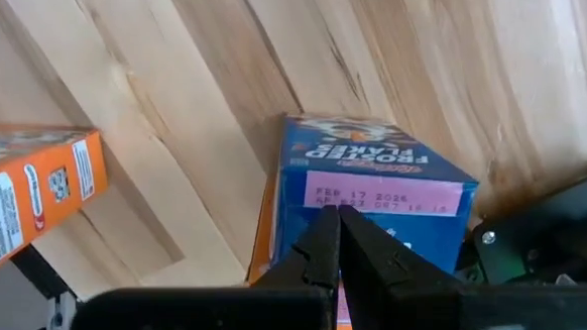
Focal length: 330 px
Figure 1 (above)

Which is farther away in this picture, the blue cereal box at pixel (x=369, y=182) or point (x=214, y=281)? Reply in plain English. It's point (x=214, y=281).
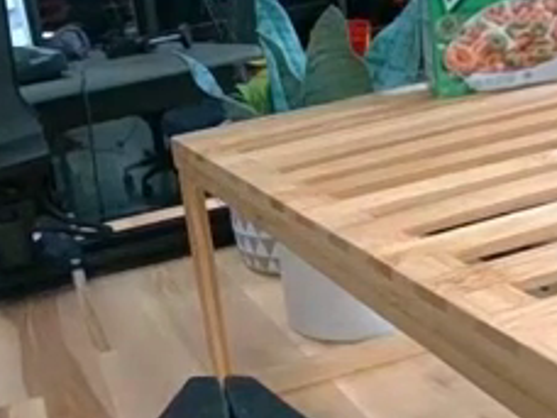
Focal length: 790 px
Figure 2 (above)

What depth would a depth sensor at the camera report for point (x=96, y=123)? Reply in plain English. Looks like 46.0 inches.
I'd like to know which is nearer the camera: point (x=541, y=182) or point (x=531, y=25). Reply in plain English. That's point (x=541, y=182).
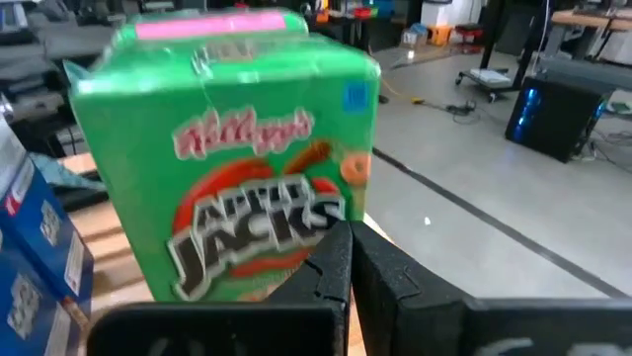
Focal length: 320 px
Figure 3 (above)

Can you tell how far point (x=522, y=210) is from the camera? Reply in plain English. 68.7 inches, roughly.
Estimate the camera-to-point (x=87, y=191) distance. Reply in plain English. About 19.3 inches from the camera.
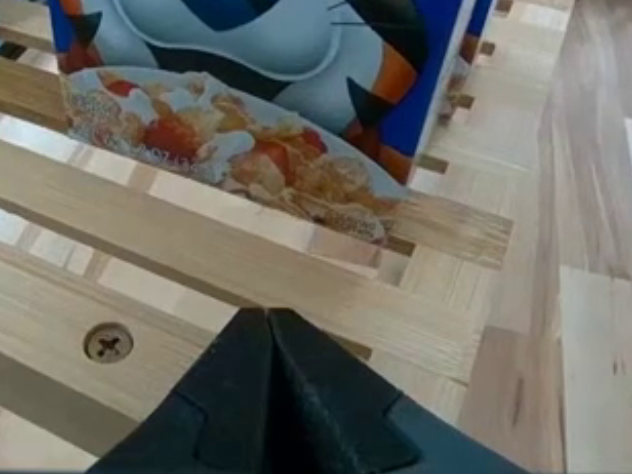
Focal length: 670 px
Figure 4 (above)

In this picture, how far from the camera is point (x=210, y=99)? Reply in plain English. Approximately 4.7 inches.
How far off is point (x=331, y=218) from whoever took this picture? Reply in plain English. Somewhere near 5.1 inches.
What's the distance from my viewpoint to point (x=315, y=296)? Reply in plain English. The depth is 4.8 inches.
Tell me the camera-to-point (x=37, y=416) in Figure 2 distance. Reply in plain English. Point (x=37, y=416) in Figure 2 sits about 19.7 inches away.
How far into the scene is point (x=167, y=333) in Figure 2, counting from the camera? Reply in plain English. Its depth is about 23.8 inches.
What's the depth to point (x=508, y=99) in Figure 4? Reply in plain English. 6.7 inches.
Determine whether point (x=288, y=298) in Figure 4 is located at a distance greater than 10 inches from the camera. no
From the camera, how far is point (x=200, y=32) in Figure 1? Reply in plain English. 8.2 inches or so.
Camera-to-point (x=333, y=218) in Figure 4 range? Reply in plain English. 5.1 inches or so.
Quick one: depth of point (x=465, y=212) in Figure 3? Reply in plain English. About 68.6 inches from the camera.
